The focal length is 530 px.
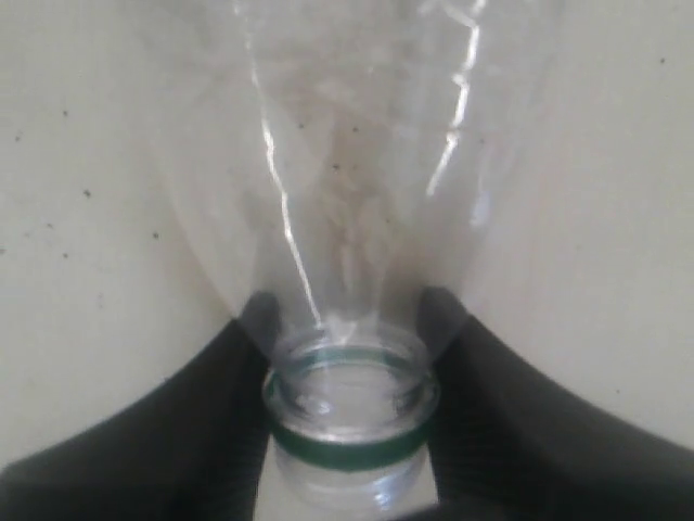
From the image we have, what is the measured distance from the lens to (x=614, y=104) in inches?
4.57

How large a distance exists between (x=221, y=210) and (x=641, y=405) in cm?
11.4

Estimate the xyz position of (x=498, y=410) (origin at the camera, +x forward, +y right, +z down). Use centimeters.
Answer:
(7.4, 2.1, 2.4)

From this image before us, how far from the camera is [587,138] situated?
0.118m

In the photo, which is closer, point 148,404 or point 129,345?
point 148,404

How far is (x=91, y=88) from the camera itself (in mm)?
119

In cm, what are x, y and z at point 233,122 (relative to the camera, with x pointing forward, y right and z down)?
(11.8, -2.5, -2.5)

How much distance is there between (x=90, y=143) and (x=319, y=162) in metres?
0.052

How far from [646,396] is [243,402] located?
0.104m

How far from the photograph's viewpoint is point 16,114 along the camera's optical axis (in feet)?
0.398

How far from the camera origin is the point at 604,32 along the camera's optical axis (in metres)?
0.112

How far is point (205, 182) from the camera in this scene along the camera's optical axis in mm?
122

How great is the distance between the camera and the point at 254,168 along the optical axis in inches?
4.74

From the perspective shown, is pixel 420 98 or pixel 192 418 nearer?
pixel 192 418

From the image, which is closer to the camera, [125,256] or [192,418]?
[192,418]

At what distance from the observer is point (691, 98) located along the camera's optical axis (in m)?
0.115
